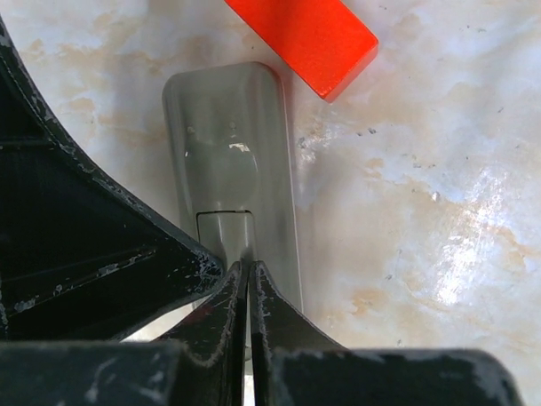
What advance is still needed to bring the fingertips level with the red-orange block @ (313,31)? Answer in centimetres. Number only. 4.7
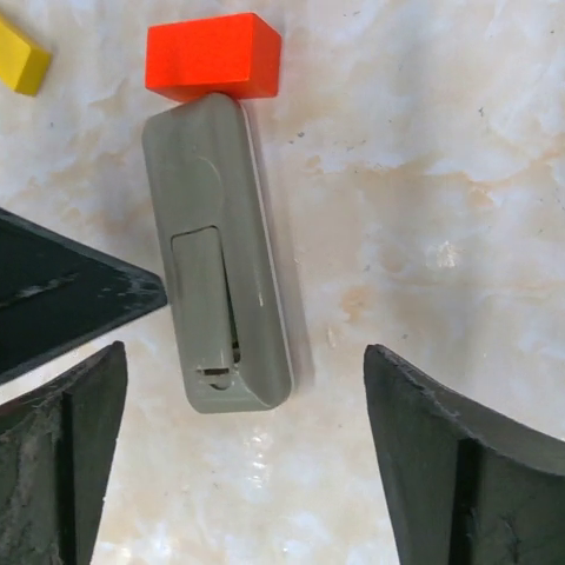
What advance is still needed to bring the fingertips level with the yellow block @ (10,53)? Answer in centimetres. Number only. 18.3
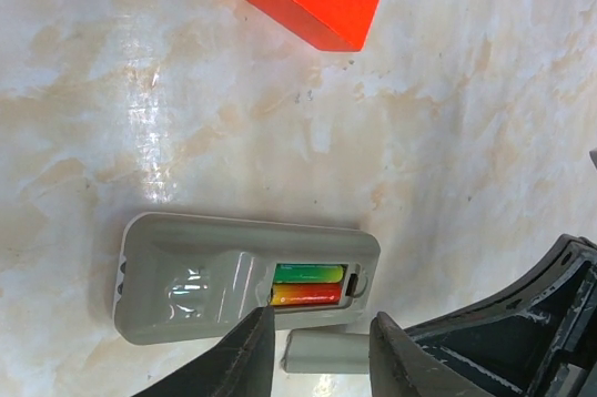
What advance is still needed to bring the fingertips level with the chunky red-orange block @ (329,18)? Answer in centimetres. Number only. 10.0
